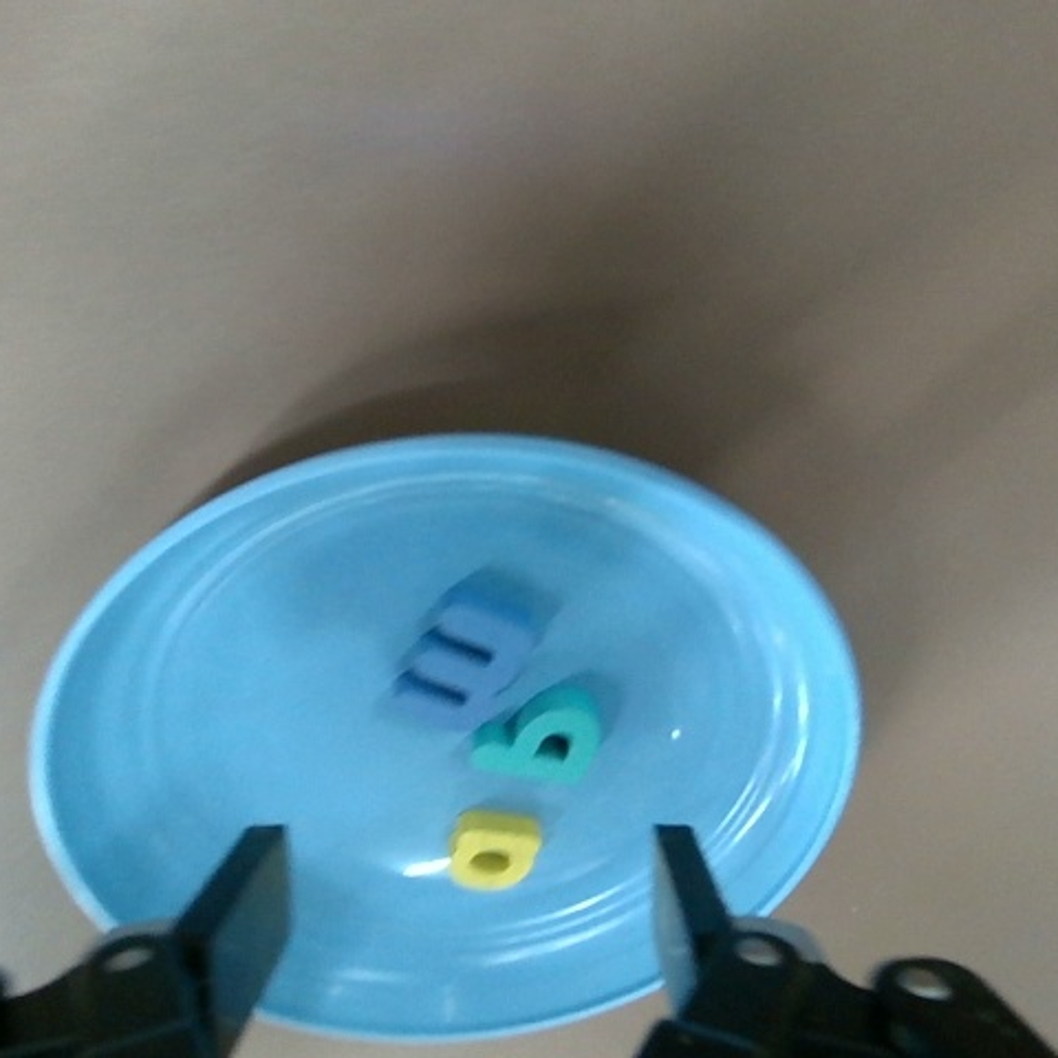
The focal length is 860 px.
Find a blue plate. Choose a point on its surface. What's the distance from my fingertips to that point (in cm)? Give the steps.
Where the fingertips would meet: pixel (471, 861), depth ≈ 16.4 cm
Blue plate: pixel (217, 704), depth ≈ 20.7 cm
Forward = object depth - fingertip depth = 20.7 - 16.4 = 4.3 cm
Right of the fingertips ≈ -6.4 cm
Down from the fingertips ≈ -2.2 cm
Straight-line distance = √(forward² + right² + down²) = √(4.3² + (-6.4)² + (-2.2)²) = 8.0 cm
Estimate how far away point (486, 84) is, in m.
0.155
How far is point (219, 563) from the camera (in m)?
0.182
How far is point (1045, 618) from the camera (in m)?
0.233
